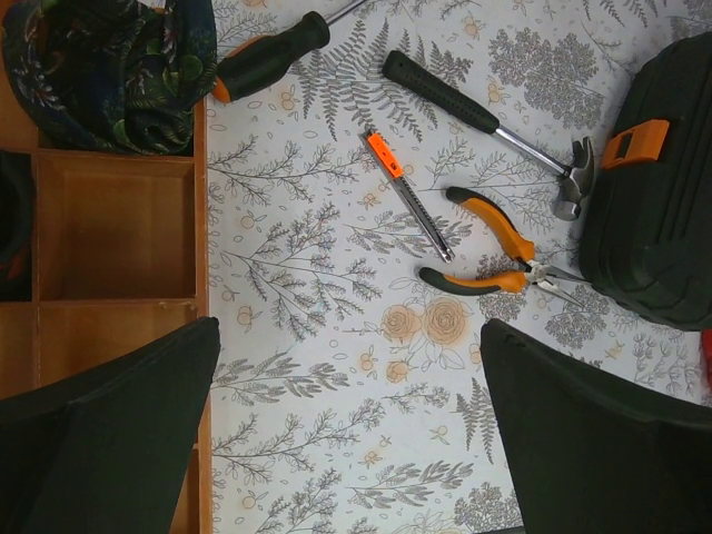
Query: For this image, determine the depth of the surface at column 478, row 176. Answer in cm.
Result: 36.9 cm
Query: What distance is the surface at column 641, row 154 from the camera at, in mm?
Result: 358 mm
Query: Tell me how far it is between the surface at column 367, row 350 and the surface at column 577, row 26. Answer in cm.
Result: 36.2 cm
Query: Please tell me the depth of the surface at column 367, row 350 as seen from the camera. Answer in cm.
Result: 33.7 cm
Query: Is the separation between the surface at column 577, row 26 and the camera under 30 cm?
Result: No
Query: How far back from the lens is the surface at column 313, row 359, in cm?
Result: 32.4 cm
